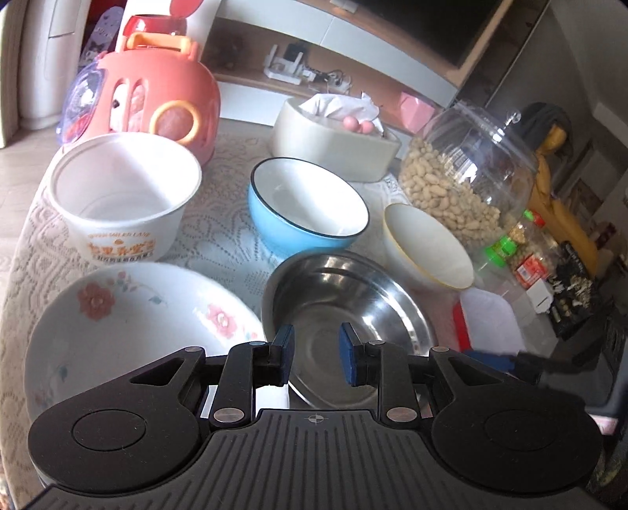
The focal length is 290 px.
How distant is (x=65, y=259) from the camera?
206 millimetres

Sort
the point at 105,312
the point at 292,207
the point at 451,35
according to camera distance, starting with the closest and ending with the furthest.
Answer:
1. the point at 105,312
2. the point at 292,207
3. the point at 451,35

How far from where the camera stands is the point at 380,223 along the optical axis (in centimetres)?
47.7

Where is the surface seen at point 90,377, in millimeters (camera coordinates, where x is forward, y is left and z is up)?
(156, 164, -86)

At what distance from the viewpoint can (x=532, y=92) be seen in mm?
1743

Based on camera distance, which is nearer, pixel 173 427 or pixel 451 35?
pixel 173 427

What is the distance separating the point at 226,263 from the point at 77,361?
0.581 ft

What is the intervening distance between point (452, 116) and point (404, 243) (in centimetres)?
26.9

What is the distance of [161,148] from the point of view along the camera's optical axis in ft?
0.862

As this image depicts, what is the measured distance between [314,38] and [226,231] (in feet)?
4.793

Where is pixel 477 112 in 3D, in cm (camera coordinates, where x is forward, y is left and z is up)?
(41.8, -29.0, 26.2)

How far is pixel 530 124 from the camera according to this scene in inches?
44.02

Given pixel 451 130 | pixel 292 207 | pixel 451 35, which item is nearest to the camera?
pixel 292 207

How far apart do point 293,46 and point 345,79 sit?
46.0 centimetres

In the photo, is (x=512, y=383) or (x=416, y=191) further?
(x=416, y=191)

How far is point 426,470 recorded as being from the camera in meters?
0.042

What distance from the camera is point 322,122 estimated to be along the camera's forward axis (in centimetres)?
41.5

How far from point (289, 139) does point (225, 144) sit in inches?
4.44

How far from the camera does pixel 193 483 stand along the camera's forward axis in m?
0.038

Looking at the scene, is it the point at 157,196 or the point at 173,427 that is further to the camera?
the point at 157,196

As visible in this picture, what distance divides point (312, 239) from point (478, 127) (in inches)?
15.36

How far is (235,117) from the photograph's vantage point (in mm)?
1473

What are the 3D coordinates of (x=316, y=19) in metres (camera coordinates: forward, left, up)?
(1.139, -0.008, 1.233)
